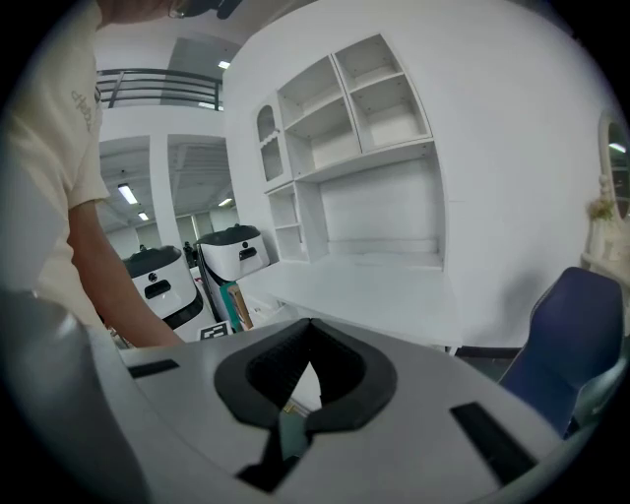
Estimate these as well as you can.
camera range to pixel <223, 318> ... 46.0 in
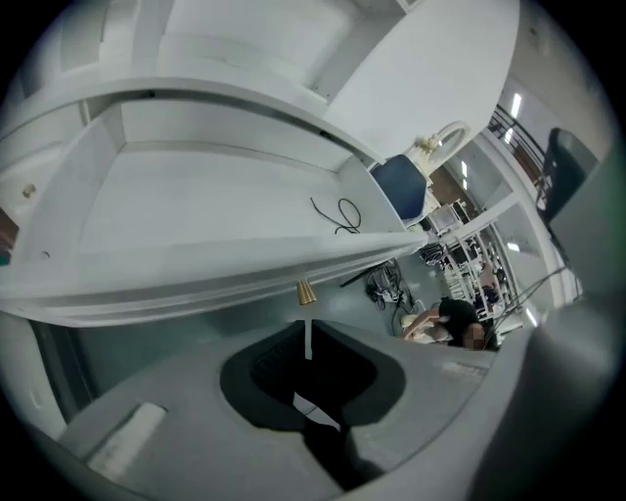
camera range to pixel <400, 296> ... 49.6 in
